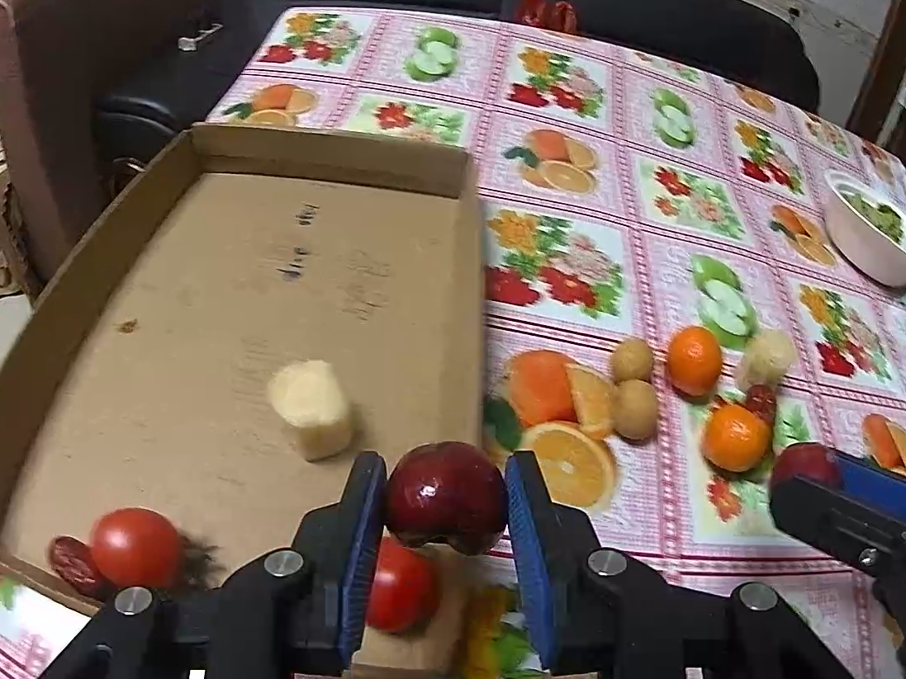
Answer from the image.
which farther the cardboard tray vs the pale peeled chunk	the cardboard tray
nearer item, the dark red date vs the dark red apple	the dark red apple
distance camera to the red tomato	15.0 cm
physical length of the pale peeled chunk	4.2 cm
